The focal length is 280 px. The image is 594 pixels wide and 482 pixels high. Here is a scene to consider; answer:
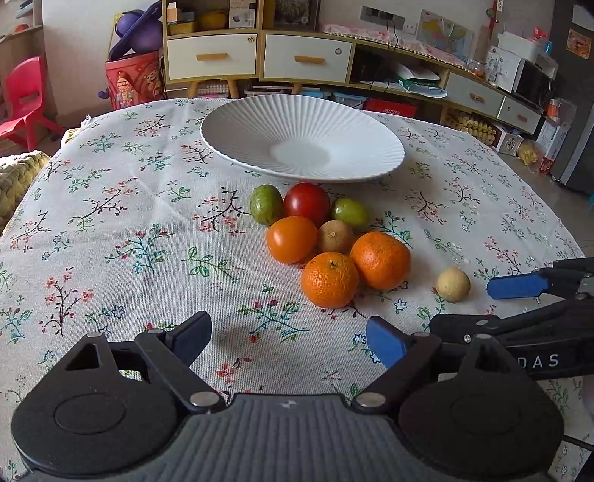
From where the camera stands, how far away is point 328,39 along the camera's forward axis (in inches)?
36.03

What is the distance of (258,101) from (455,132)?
417mm

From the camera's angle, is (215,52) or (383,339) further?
(215,52)

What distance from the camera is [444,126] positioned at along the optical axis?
4.348ft

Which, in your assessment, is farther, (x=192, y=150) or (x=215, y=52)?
(x=215, y=52)

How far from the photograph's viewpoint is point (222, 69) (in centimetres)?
94.4

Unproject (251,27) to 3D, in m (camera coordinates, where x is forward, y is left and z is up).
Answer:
(0.914, 0.178, 0.891)

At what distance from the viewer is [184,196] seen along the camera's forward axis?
22.9 cm

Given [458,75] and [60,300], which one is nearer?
[60,300]

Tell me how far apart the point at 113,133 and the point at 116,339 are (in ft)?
0.95

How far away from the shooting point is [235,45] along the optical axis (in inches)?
34.58

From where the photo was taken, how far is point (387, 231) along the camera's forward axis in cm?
22.8

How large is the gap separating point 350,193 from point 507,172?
14.75 inches

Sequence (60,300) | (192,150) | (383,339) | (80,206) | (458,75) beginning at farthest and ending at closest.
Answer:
(458,75)
(192,150)
(80,206)
(60,300)
(383,339)

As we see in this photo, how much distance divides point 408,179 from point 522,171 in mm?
1658

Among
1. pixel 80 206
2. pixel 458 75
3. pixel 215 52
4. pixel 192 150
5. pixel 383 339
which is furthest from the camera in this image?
pixel 458 75

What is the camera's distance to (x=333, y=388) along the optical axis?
0.13 m

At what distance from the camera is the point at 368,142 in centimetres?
29.4

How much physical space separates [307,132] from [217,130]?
0.11m

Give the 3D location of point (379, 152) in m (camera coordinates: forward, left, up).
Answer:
(0.273, -0.085, 0.091)

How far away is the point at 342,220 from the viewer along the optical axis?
0.693ft

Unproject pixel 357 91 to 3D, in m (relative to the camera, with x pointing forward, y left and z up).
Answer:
(1.161, -0.281, 0.694)

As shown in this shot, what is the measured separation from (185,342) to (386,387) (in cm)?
8.5
